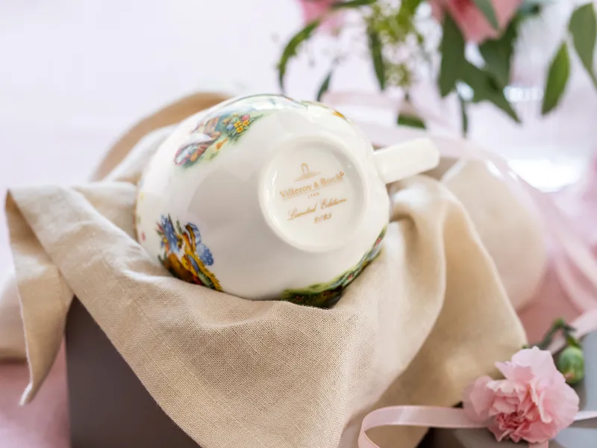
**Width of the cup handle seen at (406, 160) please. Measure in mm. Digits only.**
13

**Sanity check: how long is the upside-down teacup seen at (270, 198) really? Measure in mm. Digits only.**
108

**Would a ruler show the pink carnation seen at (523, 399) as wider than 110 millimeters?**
No

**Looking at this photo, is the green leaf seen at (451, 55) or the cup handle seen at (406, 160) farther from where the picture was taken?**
green leaf

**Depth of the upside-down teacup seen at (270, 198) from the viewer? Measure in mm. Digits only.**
358

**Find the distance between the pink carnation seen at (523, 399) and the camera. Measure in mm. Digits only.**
401

